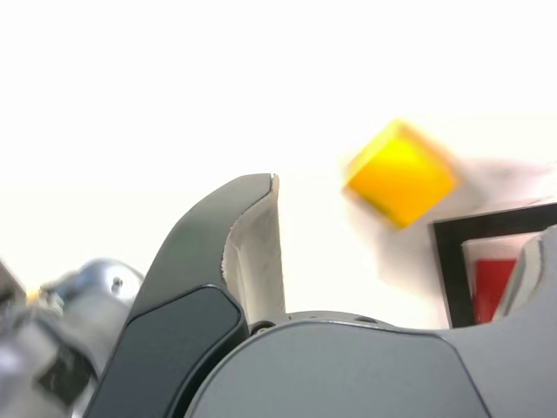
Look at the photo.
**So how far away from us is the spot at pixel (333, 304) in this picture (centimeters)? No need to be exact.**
28 centimeters

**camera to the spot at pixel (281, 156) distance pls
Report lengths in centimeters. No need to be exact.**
23 centimeters

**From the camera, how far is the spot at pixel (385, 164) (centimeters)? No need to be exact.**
17 centimeters

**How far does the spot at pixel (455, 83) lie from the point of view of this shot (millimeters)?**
179 millimeters

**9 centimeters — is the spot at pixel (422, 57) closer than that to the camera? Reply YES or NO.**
NO

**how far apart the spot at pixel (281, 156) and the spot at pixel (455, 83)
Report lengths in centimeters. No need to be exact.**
11 centimeters

